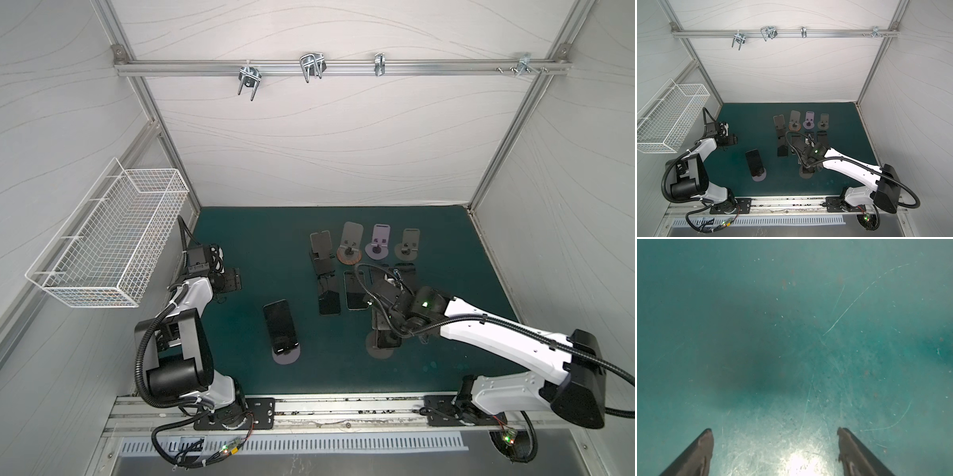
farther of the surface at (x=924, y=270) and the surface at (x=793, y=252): surface at (x=924, y=270)
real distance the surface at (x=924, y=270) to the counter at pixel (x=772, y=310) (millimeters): 180
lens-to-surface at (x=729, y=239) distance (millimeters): 154
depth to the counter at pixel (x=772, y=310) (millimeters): 159
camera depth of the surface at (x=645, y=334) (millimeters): 134
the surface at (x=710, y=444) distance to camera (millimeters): 88
